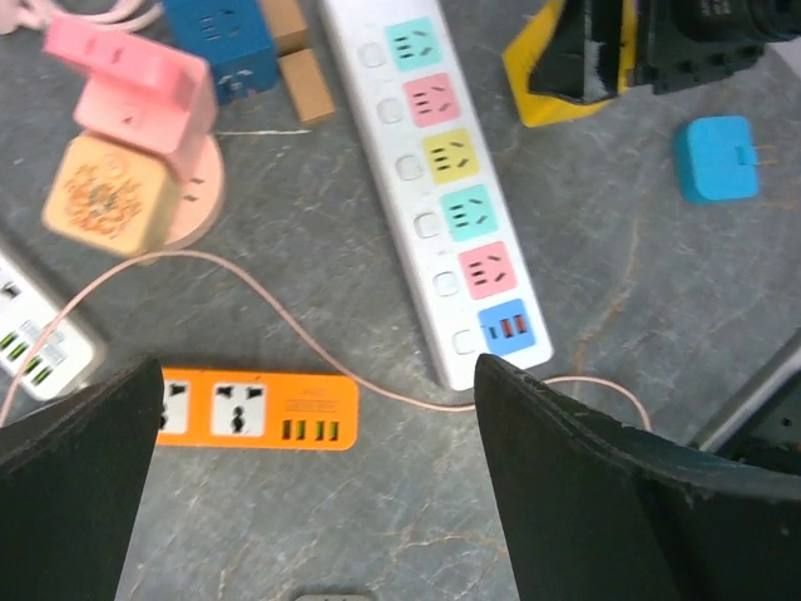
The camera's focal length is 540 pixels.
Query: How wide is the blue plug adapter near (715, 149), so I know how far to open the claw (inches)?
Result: Approximately 2.4 in.
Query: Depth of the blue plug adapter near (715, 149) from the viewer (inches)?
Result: Approximately 16.3 in.
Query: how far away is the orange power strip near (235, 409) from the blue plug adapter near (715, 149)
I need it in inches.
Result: Approximately 16.1 in.
